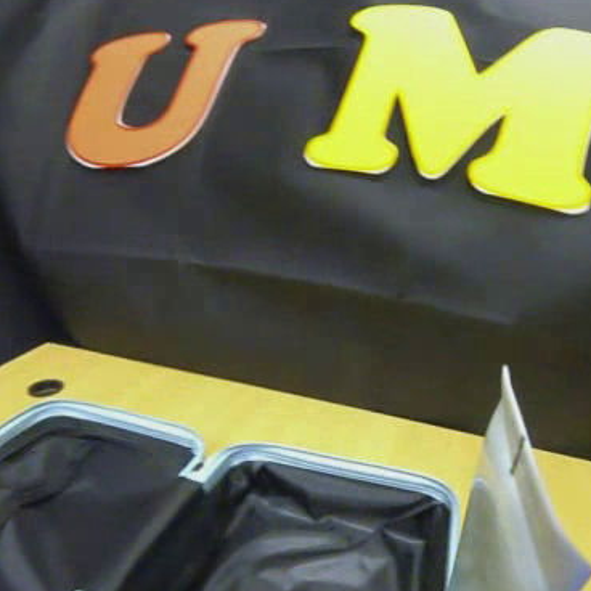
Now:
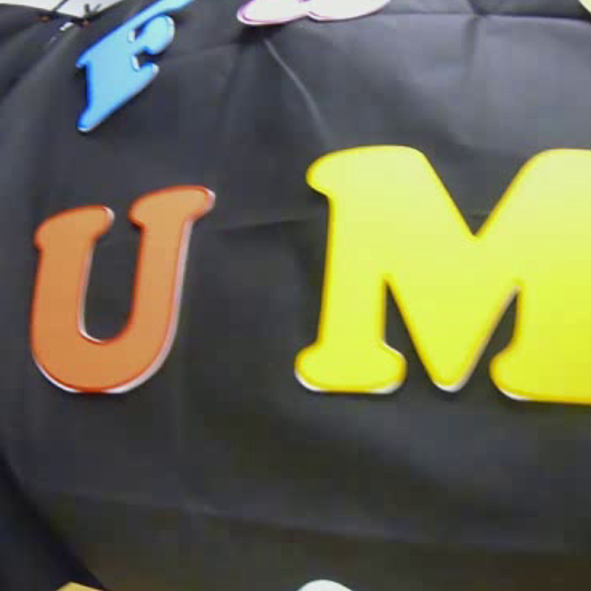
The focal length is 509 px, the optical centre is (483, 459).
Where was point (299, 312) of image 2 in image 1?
[317, 111]
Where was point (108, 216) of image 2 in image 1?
[165, 39]
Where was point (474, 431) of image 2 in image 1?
[443, 212]
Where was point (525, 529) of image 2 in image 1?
[467, 304]
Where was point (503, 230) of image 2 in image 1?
[503, 73]
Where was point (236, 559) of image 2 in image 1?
[211, 313]
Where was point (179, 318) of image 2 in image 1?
[210, 112]
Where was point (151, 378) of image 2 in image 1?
[172, 155]
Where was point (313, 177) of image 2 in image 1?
[356, 20]
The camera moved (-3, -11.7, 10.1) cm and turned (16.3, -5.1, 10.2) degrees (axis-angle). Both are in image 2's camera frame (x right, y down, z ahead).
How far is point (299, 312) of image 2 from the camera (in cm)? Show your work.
Match in image 1: (317, 111)
Lens distortion: too large to triangulate
Estimated depth ≈ 46.8 cm
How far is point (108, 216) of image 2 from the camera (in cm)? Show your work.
Match in image 1: (165, 39)
Lens distortion: too large to triangulate
Estimated depth ≈ 44.1 cm
